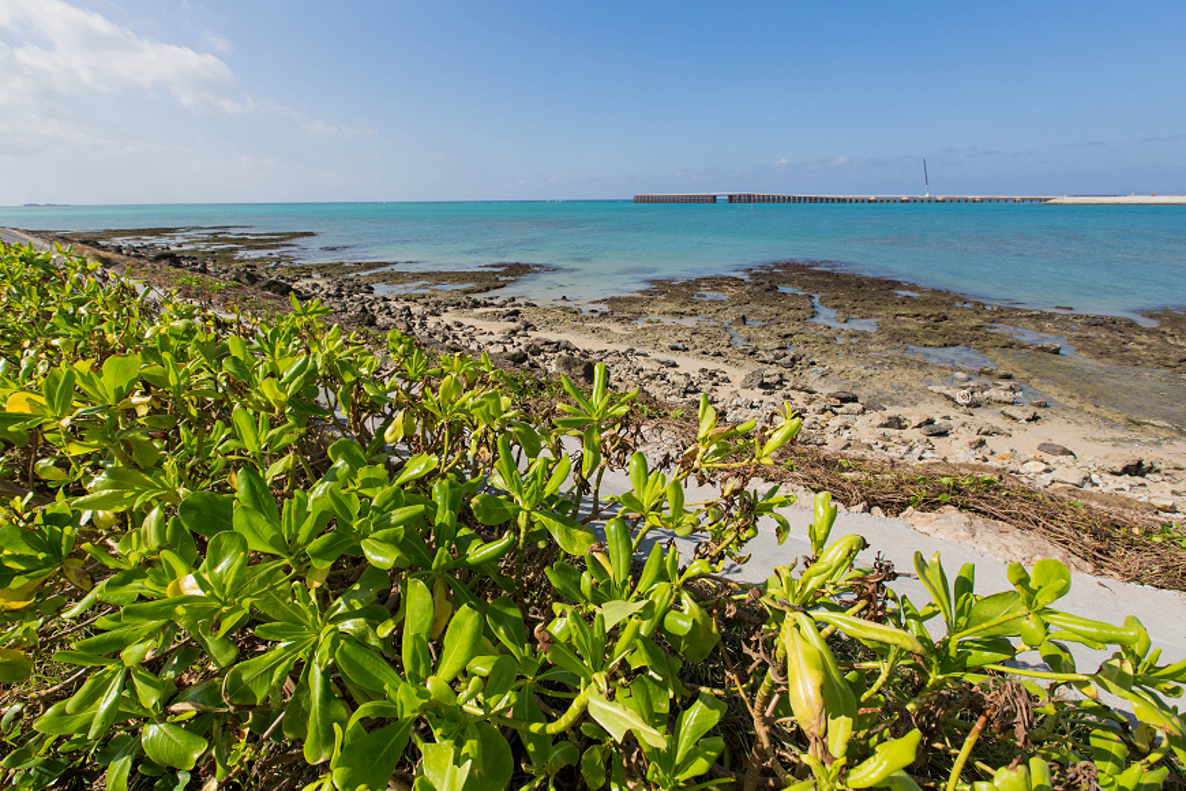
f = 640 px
sensor-to-green leaf @ (x=322, y=716) distance (centimeters) ... 61.4
